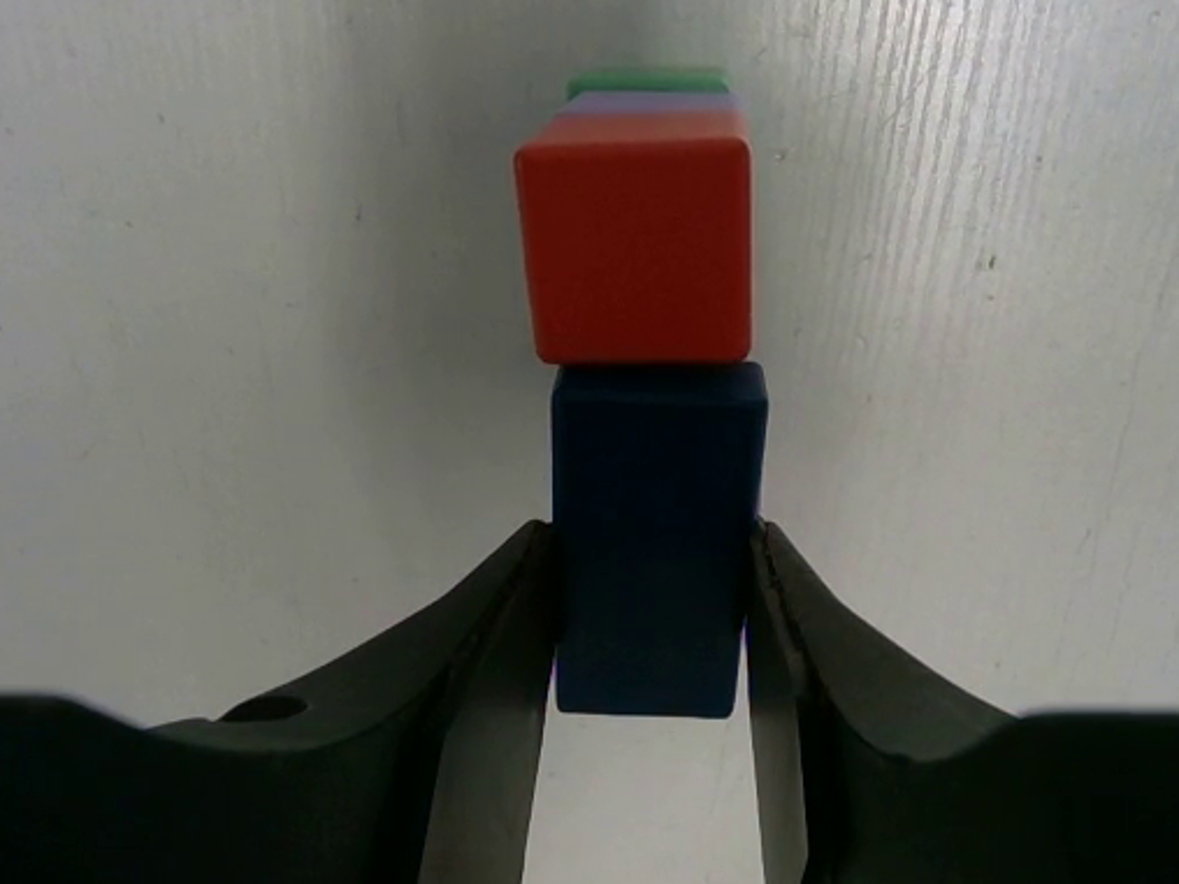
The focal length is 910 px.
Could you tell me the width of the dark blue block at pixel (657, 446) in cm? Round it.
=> 3
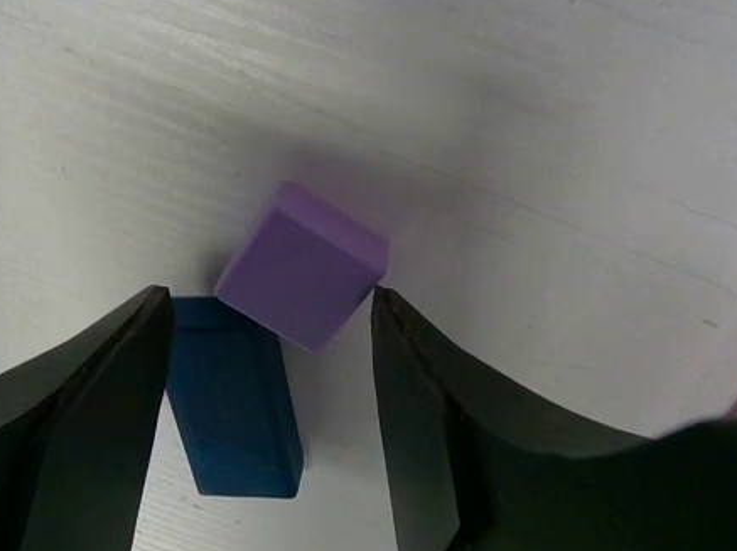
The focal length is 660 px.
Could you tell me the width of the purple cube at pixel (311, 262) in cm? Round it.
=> 3
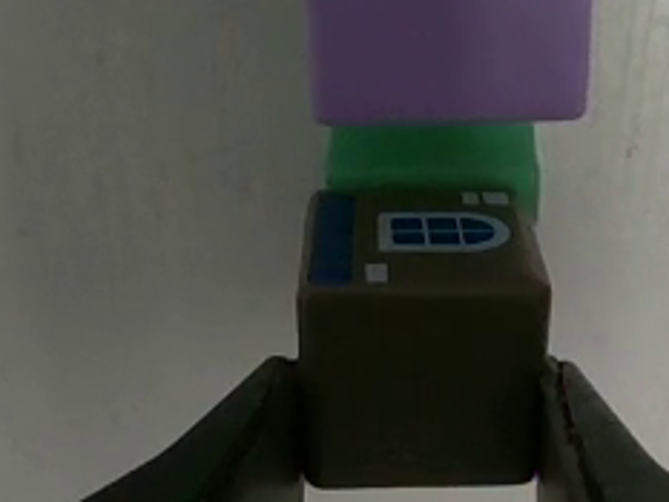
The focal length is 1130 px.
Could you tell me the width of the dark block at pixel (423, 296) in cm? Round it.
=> 3
